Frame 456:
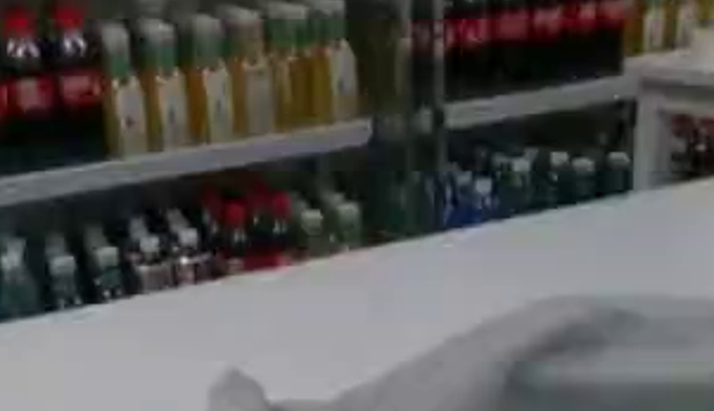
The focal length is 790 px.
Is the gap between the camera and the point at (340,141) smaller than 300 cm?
Yep
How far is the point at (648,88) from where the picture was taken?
It's roughly 136.3 cm from the lens.
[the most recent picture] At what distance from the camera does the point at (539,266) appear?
Roughly 51.0 cm from the viewpoint.
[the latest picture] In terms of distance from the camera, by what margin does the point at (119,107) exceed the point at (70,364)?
The point at (119,107) is 80.1 cm farther back.
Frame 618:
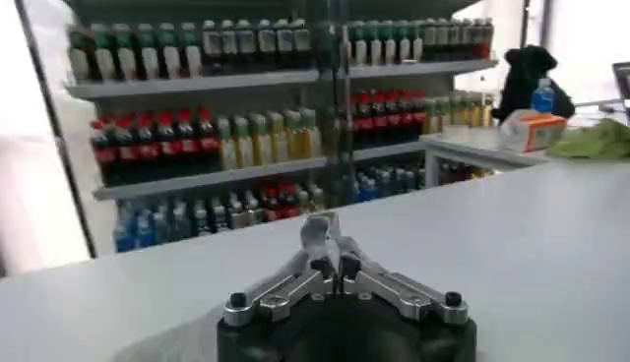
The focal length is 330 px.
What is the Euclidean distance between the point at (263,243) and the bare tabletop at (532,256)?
I'd say 37.6 cm.
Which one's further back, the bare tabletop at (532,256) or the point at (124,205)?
The point at (124,205) is the more distant one.
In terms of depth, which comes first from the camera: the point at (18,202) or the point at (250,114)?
Pretty sure it's the point at (250,114).
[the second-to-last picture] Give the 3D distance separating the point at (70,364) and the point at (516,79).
Just about 122.8 cm.
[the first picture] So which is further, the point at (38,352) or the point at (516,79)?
The point at (516,79) sits farther back.
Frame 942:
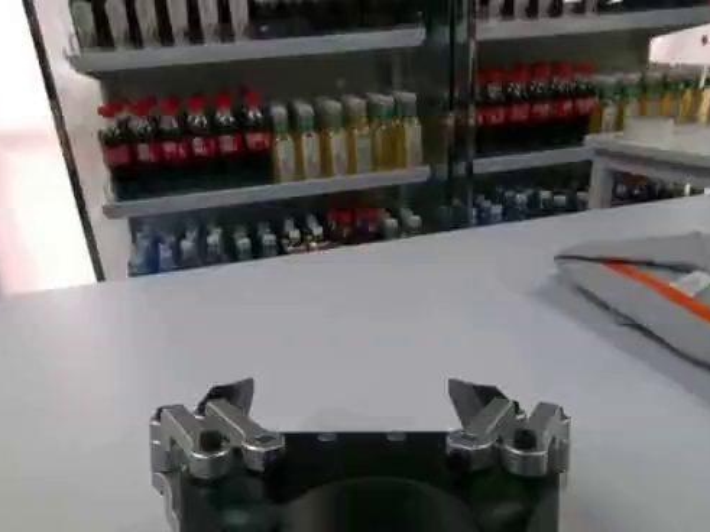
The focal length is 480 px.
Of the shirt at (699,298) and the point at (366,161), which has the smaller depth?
Going with the shirt at (699,298).
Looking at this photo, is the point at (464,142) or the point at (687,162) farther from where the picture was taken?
I'd go with the point at (464,142).
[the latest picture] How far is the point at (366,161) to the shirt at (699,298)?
It comes to 104.4 cm.
